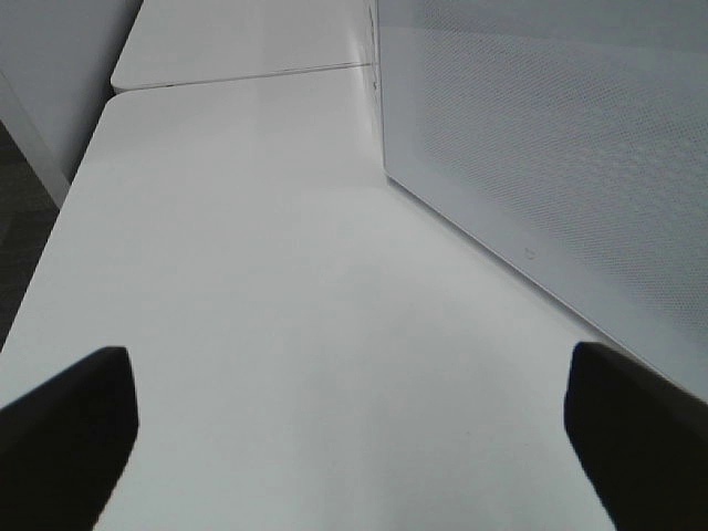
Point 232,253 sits 0.49 m from the camera.
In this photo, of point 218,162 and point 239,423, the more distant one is point 218,162.
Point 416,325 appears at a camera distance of 0.42 m.
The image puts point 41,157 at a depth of 0.58 m.
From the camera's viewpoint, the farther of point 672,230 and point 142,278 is point 142,278.
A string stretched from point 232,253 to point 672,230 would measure 0.34 m.
